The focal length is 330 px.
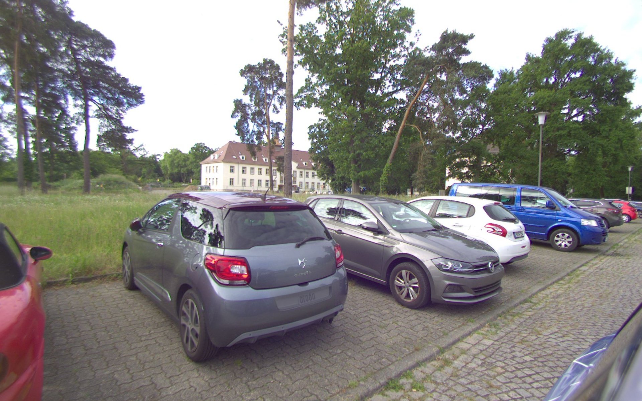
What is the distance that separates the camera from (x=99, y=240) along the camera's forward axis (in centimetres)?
669

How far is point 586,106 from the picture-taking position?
1860 inches

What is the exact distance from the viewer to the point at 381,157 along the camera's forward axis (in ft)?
142

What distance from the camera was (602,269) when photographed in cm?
739

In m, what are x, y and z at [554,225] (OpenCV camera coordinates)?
(7.25, 0.85, 10.13)

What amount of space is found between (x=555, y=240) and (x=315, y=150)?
220 ft

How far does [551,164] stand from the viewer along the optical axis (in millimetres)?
49457

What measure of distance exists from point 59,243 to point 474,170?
4734cm

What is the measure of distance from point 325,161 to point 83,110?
4415cm

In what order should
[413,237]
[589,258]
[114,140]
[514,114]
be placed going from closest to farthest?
[413,237] → [589,258] → [114,140] → [514,114]

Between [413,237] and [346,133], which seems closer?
[413,237]

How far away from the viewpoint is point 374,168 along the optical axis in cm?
4286

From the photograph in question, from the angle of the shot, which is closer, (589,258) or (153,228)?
(153,228)

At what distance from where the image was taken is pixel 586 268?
7450 millimetres

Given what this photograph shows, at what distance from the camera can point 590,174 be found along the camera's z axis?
156ft

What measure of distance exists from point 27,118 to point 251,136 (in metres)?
28.0

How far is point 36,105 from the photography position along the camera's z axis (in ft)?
113

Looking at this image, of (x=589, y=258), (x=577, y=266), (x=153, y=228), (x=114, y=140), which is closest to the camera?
(x=153, y=228)

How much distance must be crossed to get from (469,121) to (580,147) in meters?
19.1

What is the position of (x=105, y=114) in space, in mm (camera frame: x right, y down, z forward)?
(-25622, -9584, 40345)

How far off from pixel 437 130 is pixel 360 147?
946 cm

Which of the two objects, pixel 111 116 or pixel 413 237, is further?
pixel 111 116

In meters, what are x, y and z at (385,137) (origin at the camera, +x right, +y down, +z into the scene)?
(8.54, -7.10, 41.09)
